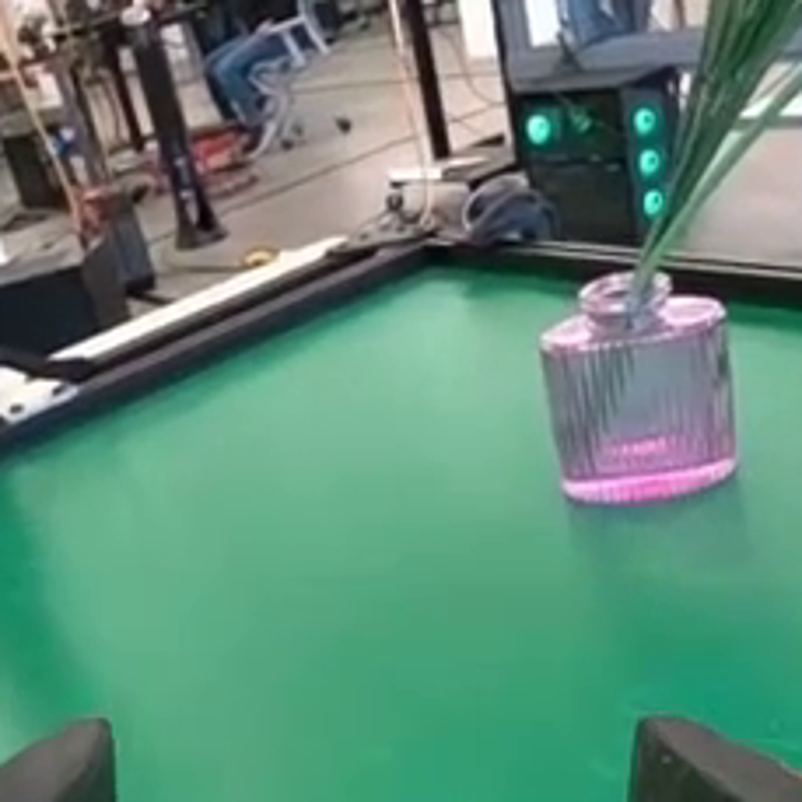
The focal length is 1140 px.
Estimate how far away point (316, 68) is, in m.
4.940
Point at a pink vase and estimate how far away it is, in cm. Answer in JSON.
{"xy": [635, 355], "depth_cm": 42.5}
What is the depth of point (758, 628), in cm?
36.4
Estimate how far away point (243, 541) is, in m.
0.526
